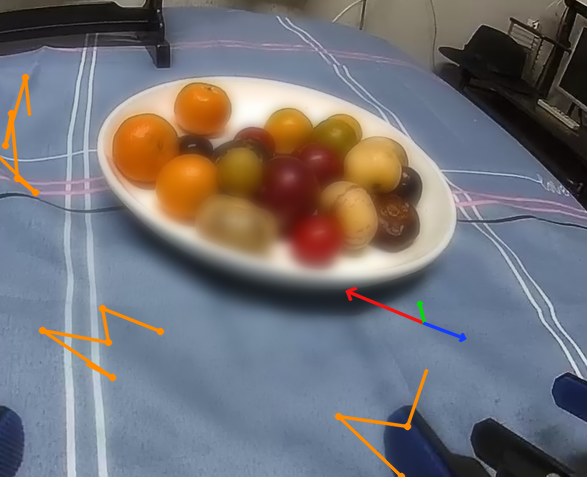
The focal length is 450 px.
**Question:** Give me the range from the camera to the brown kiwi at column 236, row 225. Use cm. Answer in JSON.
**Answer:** {"answer_cm": 22.2}

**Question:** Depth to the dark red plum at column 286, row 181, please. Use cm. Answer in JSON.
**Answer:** {"answer_cm": 25.0}

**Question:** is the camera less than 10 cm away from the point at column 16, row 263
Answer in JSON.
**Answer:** {"answer": false}

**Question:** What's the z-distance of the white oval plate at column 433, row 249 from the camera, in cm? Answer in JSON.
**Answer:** {"answer_cm": 26.3}

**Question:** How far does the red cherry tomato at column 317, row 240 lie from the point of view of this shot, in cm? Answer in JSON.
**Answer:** {"answer_cm": 25.1}

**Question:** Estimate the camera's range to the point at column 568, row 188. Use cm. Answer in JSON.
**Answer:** {"answer_cm": 95.8}

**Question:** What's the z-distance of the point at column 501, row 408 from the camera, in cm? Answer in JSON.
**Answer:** {"answer_cm": 22.1}

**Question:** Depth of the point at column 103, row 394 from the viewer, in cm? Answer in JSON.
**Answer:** {"answer_cm": 17.4}

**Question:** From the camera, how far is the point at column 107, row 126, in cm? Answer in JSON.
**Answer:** {"answer_cm": 28.0}

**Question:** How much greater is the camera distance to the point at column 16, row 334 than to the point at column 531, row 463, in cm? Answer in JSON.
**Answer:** {"answer_cm": 4.9}

